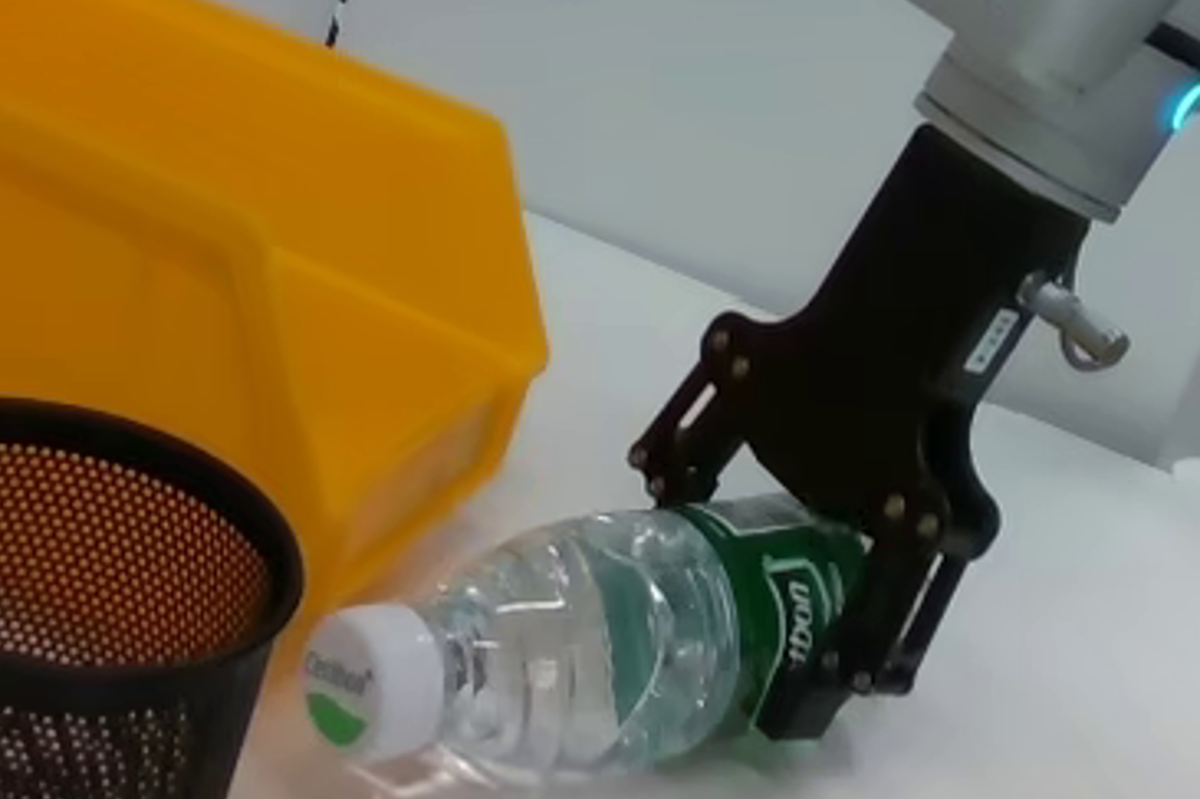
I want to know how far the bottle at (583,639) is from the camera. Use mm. 445 mm
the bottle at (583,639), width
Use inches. 2.2 in
